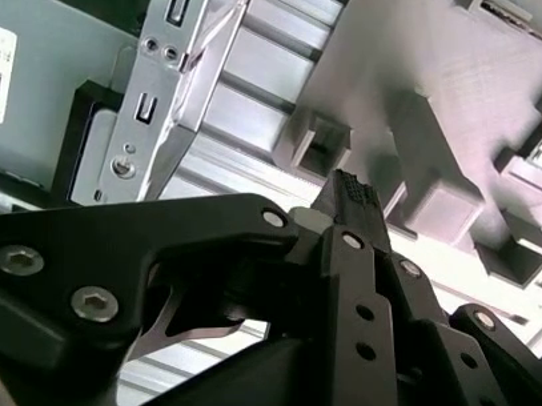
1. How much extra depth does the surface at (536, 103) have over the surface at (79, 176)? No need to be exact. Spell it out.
thirteen centimetres
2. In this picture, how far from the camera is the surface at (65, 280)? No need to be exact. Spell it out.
eight centimetres
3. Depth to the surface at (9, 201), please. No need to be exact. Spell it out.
twenty-two centimetres
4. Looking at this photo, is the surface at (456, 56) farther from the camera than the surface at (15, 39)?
yep
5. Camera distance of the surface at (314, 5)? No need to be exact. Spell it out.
thirty-four centimetres
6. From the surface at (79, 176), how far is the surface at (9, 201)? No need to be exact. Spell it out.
four centimetres
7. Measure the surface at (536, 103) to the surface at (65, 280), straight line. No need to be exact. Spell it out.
thirty-four centimetres
